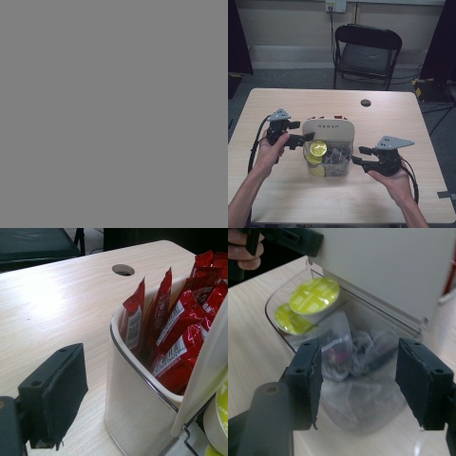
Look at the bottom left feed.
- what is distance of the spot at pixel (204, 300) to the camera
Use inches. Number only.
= 6.4
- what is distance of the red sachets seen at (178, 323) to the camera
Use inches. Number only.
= 4.9
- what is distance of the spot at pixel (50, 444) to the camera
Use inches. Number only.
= 2.7
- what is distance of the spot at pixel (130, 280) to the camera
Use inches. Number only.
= 16.3
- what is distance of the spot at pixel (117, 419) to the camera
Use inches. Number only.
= 6.8
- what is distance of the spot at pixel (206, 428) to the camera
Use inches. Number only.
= 5.0
